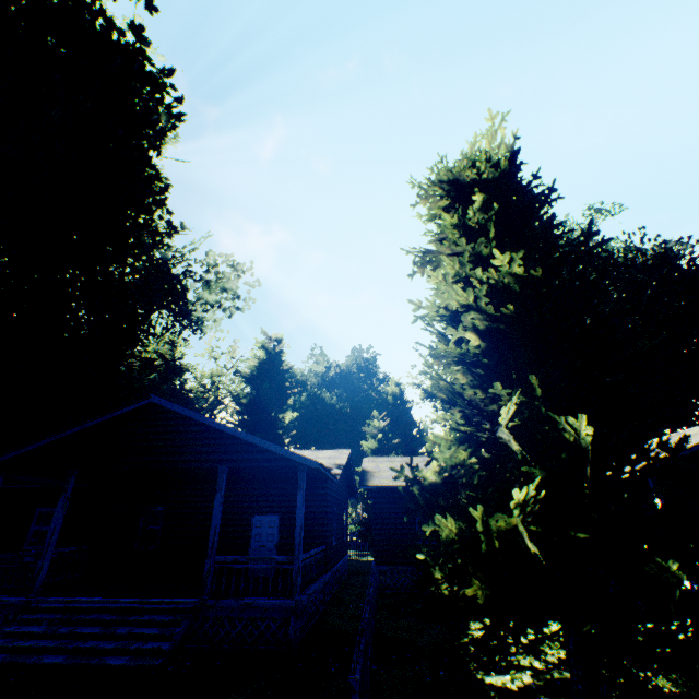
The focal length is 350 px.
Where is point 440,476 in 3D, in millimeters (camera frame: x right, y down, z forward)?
(1906, 2659, 7305)

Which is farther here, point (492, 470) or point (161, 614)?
point (161, 614)

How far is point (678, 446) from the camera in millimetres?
4734

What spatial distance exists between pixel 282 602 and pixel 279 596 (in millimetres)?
247

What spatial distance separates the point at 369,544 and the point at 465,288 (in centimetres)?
3770

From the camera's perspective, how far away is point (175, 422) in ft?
38.2

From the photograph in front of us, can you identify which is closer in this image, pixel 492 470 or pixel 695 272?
pixel 492 470

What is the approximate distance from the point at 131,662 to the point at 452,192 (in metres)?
14.0

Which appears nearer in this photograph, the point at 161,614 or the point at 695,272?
the point at 161,614

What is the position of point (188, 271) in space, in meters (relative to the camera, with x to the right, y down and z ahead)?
(-12.47, -6.05, 27.06)

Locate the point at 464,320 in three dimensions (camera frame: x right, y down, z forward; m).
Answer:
(2.40, -0.60, 7.27)

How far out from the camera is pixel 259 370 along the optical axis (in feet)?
137

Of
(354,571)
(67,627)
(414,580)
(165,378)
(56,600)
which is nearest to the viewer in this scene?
(414,580)

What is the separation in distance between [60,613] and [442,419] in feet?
38.3

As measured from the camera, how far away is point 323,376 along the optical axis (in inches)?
2867

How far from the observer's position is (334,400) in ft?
185

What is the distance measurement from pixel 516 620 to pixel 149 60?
22165mm

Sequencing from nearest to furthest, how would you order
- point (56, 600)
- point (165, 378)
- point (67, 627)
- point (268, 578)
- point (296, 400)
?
point (67, 627) < point (56, 600) < point (268, 578) < point (165, 378) < point (296, 400)

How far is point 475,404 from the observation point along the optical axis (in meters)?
7.86

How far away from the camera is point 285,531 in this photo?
14445 millimetres

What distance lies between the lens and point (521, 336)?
6.96 metres

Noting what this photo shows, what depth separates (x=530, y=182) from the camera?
9281 millimetres

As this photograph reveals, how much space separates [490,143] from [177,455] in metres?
13.2
